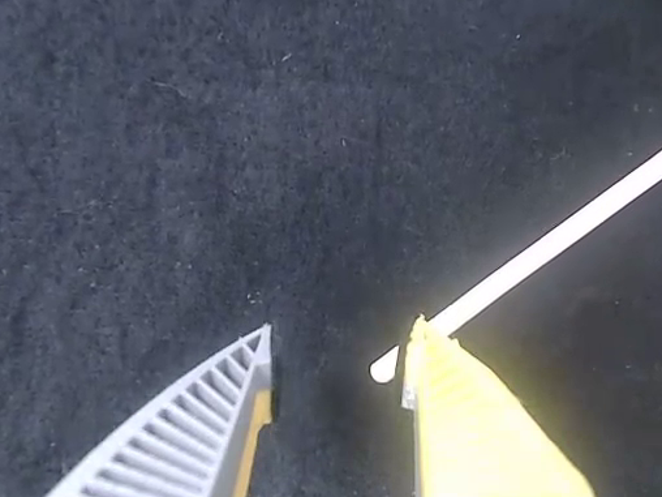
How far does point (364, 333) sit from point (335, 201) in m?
0.03

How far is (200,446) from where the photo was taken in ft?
0.30

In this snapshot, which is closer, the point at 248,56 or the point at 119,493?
the point at 119,493

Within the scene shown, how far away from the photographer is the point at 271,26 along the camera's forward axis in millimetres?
153

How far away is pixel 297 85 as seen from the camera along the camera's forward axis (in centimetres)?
15.2

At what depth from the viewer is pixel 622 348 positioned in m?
0.15

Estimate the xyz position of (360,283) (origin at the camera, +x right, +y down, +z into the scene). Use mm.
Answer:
(7, 9, 149)

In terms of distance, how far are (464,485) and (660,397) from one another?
90 mm

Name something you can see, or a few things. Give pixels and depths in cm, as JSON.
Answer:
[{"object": "slanting chopstick", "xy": [589, 213], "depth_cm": 15.1}]

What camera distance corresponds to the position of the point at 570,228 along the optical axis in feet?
0.49

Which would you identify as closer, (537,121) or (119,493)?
(119,493)

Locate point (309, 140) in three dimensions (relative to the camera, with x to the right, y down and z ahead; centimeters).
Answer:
(-0.5, -2.7, 15.1)

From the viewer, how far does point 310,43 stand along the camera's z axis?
0.501 feet

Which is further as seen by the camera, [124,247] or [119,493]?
[124,247]

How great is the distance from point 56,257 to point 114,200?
0.02 m

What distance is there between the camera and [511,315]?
5.87 inches

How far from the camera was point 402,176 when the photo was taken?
5.93 inches

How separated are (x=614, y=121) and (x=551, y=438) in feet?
0.27
